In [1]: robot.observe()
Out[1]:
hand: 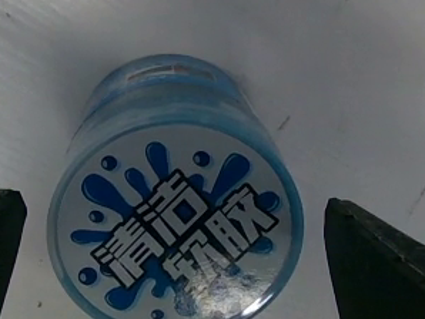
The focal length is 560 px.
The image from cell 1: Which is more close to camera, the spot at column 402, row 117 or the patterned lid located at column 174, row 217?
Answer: patterned lid located at column 174, row 217
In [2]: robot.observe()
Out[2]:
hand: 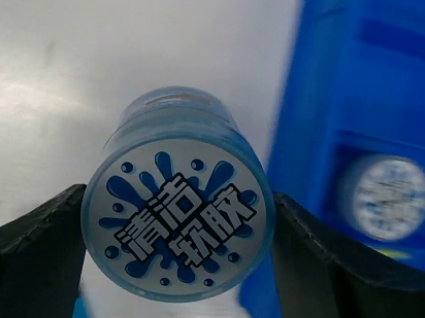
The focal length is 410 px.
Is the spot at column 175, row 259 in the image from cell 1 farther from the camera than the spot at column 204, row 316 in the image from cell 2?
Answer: Nope
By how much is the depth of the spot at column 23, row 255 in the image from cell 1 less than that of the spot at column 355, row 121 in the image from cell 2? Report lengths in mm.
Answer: 160
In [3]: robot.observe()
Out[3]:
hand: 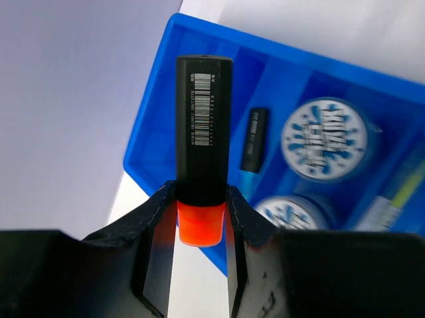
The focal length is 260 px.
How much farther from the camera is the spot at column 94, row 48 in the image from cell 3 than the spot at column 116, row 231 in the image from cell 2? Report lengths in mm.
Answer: 217
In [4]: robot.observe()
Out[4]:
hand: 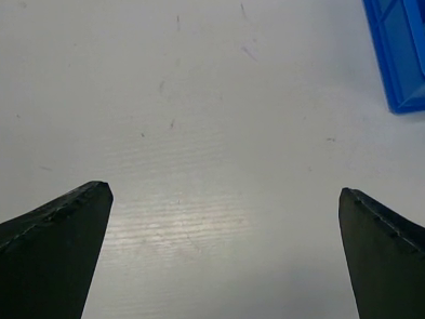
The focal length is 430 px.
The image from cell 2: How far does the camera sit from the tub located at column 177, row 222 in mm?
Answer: 130
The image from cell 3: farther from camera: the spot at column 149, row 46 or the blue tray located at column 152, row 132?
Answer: spot at column 149, row 46
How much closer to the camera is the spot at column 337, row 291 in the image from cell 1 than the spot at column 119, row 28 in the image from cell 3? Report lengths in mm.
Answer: 218
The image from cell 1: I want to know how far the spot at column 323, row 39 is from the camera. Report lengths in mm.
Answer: 194
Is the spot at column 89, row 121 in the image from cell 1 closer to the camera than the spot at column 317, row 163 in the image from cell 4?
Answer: Yep
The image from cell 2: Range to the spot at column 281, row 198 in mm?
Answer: 133
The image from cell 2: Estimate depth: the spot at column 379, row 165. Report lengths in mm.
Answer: 300
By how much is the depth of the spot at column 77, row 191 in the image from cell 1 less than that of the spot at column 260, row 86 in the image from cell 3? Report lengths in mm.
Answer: 172
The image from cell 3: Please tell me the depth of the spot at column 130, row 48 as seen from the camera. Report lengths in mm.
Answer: 380
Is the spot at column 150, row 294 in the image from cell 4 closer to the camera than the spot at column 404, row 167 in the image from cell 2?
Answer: Nope
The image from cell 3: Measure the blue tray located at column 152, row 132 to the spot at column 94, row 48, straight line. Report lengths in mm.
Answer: 141
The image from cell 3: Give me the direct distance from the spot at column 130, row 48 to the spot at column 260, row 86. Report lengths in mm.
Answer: 208
